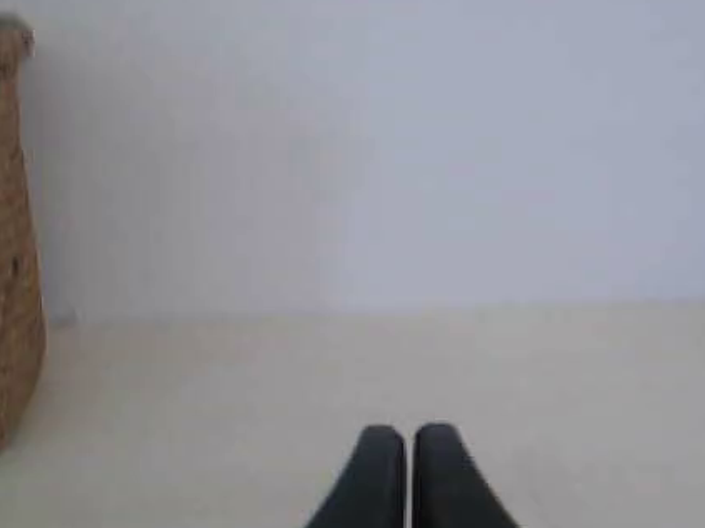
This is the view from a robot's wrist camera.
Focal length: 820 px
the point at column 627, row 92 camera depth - 62.7cm
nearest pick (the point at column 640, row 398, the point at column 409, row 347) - the point at column 640, row 398
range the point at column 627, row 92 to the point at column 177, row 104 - 34.5cm
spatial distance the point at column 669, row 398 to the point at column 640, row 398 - 2.0cm
